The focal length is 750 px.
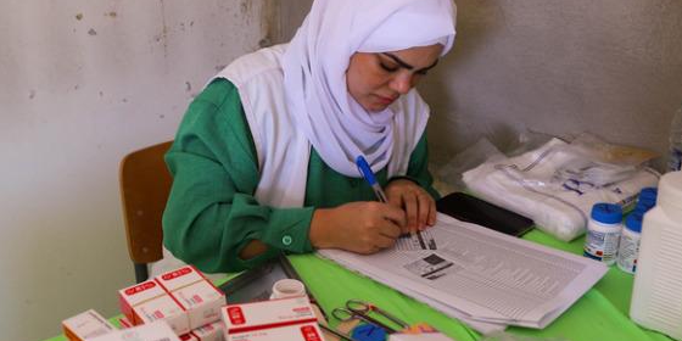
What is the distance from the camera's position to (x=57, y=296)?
2.22 metres

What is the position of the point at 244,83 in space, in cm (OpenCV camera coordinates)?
(-20, -18, 152)

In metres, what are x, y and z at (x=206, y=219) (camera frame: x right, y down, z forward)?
(-0.25, 0.09, 1.39)

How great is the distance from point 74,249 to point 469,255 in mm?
1327

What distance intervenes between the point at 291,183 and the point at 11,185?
940 mm

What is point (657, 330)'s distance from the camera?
3.92ft

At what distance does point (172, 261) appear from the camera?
5.68 ft

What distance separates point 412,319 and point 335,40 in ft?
1.87

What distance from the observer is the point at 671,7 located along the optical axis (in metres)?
1.59

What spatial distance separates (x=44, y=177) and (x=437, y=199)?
113 cm

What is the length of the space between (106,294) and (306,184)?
3.60 ft

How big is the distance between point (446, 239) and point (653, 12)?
0.65m

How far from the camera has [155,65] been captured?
2.20 metres

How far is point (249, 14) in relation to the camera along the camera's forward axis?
7.89 feet

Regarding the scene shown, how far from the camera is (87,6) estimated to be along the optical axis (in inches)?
78.6

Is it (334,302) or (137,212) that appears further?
(137,212)

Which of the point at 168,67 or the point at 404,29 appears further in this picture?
the point at 168,67

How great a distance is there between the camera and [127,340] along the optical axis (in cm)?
78

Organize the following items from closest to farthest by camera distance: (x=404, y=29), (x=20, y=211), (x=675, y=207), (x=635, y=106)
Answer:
(x=675, y=207)
(x=404, y=29)
(x=635, y=106)
(x=20, y=211)

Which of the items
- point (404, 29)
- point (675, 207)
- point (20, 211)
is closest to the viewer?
point (675, 207)

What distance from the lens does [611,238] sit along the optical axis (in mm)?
1356

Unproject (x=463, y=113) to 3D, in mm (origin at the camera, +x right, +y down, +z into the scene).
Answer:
(317, -148, 2028)

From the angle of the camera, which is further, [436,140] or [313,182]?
[436,140]
